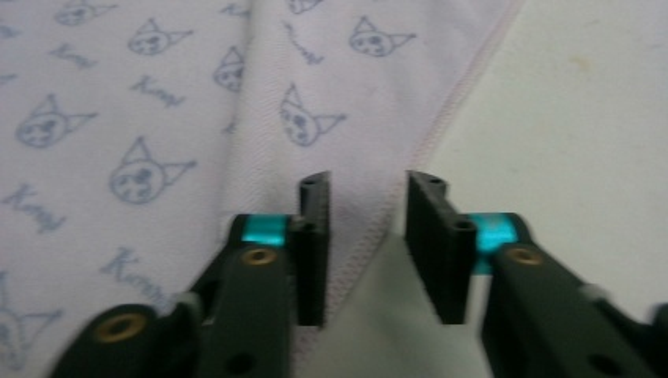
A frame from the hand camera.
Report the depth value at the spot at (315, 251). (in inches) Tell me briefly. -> Along the camera's viewing axis, the spot at (315, 251) is 2.8 in out.
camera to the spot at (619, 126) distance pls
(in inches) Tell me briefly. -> The depth of the spot at (619, 126) is 5.1 in.
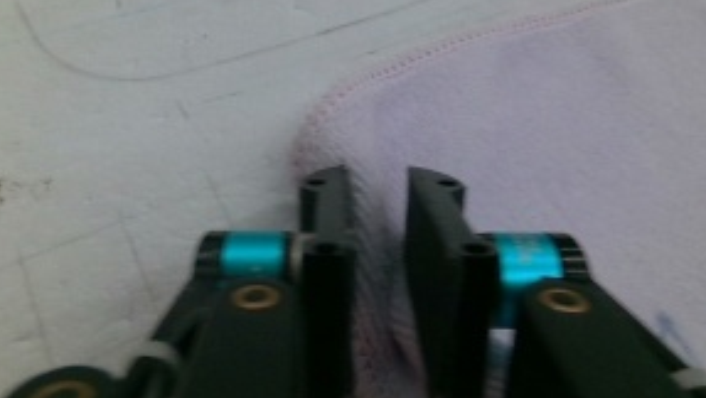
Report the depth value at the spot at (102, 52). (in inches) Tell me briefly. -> Along the camera's viewing axis, the spot at (102, 52) is 5.0 in out.
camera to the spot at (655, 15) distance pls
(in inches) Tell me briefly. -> The depth of the spot at (655, 15) is 6.9 in.
